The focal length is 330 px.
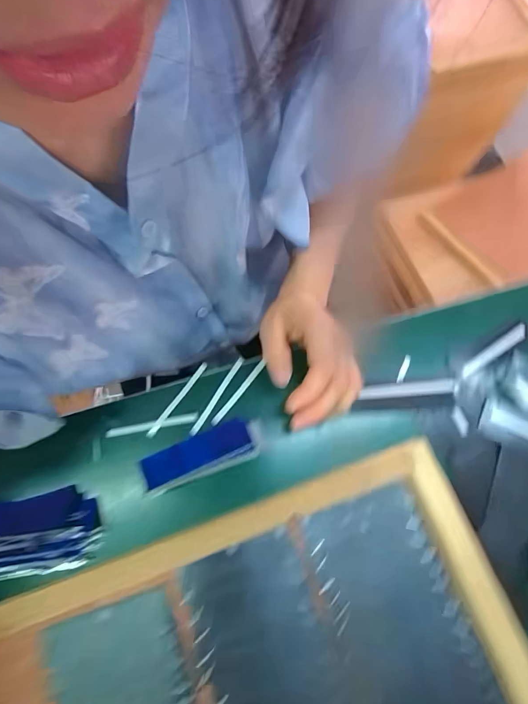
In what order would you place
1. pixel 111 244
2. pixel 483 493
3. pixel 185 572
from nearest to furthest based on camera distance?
1. pixel 111 244
2. pixel 185 572
3. pixel 483 493

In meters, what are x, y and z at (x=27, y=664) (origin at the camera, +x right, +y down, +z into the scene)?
(-0.175, 0.230, 0.244)

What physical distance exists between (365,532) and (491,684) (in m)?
0.121

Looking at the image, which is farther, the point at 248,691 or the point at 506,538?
the point at 506,538

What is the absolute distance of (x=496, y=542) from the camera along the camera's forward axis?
0.272 meters

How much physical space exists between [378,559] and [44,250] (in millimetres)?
316

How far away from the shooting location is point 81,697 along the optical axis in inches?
9.01

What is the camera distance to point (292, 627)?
24.9 cm

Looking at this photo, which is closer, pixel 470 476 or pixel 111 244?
pixel 111 244

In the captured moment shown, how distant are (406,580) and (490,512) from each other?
9.0 centimetres

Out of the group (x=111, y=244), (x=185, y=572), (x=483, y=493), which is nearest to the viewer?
(x=111, y=244)

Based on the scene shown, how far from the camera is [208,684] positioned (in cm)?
23.8

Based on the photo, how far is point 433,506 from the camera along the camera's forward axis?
10.35 inches

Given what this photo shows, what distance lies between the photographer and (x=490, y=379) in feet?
1.026

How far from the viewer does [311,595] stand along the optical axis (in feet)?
0.833

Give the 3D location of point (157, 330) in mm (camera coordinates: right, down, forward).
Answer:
(-94, -19, 288)

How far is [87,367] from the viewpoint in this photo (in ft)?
0.810

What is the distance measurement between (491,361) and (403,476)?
0.146 m

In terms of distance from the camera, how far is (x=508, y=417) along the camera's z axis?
30.0cm

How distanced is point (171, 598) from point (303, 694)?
0.112m

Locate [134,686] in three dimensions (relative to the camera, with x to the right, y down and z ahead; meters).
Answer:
(-0.091, 0.234, 0.234)

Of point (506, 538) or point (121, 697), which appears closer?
point (121, 697)

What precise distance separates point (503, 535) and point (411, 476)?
0.292ft
